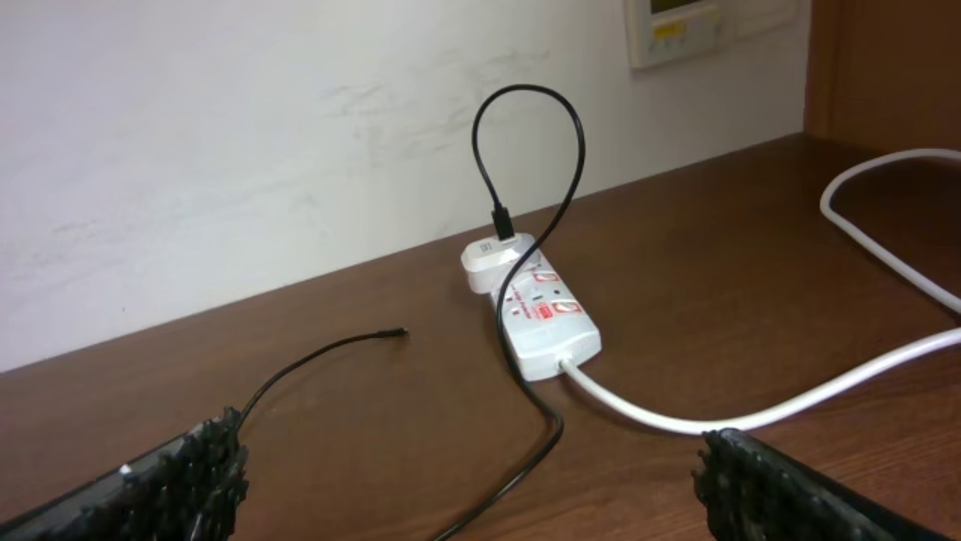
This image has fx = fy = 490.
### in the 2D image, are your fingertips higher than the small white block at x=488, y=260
no

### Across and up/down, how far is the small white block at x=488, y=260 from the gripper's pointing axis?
right: 9 mm; down: 100 mm

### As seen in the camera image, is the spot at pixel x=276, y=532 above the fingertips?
no

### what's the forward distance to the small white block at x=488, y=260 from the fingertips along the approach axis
322 mm

